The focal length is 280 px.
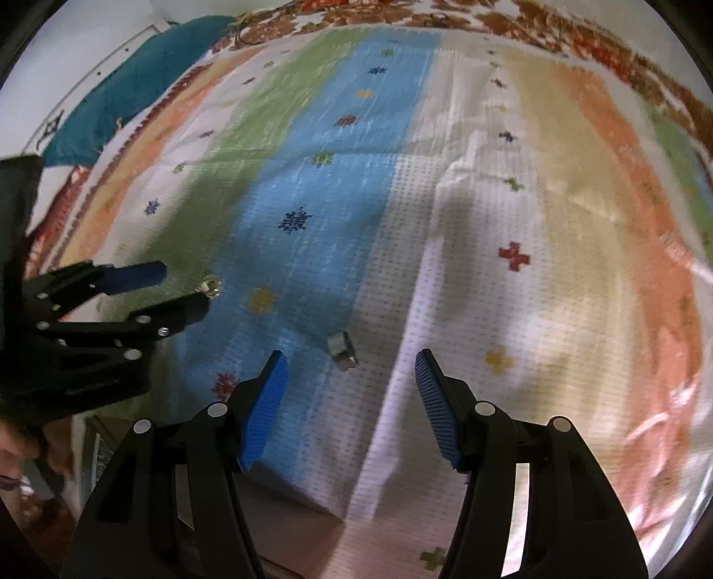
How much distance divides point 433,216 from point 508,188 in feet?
0.197

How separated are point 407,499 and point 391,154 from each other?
0.219 meters

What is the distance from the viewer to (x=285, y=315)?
15.5 cm

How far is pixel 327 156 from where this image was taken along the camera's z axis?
0.644 ft

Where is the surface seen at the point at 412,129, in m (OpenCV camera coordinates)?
(0.046, -0.132, 0.192)

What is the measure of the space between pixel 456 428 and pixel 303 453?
93 mm

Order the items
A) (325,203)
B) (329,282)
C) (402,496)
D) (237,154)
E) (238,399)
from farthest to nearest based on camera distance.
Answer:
(237,154)
(325,203)
(329,282)
(402,496)
(238,399)

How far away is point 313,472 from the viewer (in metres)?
0.121

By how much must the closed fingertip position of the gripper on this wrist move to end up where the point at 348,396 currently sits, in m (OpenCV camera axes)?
(-0.005, 0.017, 0.002)

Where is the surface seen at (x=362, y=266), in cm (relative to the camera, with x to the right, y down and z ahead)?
(0.4, -1.4, 15.6)

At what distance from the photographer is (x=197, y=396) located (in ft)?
0.476

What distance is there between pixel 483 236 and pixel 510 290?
0.116ft

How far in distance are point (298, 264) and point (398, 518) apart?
156 mm

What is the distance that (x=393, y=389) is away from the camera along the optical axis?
0.420 feet

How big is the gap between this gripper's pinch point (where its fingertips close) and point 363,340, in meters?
0.016

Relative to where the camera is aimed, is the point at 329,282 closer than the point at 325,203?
Yes

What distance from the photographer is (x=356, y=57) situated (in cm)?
26.9

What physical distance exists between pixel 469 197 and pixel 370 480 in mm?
173

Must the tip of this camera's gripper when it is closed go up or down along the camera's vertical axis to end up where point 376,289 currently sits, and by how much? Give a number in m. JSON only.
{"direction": "up", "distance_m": 0.038}

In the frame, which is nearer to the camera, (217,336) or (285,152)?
(217,336)

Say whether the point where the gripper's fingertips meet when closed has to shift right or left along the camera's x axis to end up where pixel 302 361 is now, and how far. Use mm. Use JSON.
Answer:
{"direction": "left", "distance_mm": 30}

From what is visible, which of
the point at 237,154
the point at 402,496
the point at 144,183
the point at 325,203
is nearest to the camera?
the point at 402,496

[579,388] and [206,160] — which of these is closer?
[579,388]

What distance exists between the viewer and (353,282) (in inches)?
6.04

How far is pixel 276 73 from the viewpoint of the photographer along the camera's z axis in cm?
28.8

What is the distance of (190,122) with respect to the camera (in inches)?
11.22

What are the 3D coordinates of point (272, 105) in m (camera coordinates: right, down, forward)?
(-0.096, -0.213, 0.251)
